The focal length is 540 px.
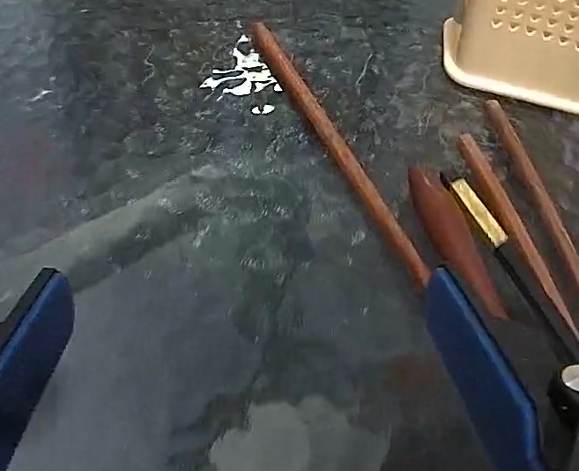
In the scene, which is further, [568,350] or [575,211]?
[575,211]

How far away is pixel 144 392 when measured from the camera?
6.23 inches

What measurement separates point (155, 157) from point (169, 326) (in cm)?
7.5

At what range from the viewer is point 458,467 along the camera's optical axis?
152 mm

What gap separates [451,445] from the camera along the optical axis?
15.6 cm

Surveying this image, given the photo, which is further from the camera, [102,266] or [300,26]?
[300,26]

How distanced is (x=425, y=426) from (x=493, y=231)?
7.7 cm

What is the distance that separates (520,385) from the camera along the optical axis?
0.261 ft

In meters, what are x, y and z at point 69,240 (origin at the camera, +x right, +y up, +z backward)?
(-0.079, -0.004, -0.186)

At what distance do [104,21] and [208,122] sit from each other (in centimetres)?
10.0

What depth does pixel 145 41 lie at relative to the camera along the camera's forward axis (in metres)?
0.26

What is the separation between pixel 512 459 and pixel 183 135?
18.4 centimetres

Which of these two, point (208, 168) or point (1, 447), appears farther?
point (208, 168)

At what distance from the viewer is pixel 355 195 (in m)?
0.21

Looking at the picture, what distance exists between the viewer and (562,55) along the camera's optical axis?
0.747 ft

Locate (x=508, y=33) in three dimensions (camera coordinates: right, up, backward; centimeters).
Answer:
(10.5, 9.0, -22.7)

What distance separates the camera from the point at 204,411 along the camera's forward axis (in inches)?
6.19

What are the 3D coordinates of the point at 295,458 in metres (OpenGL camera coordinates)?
(0.003, -0.067, -0.152)

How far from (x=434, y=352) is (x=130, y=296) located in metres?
0.10

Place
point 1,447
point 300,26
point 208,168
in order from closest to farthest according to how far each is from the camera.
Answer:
1. point 1,447
2. point 208,168
3. point 300,26

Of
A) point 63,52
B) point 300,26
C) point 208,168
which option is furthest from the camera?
point 300,26

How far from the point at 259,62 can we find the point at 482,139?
11.4 centimetres

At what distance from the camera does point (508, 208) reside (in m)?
0.20
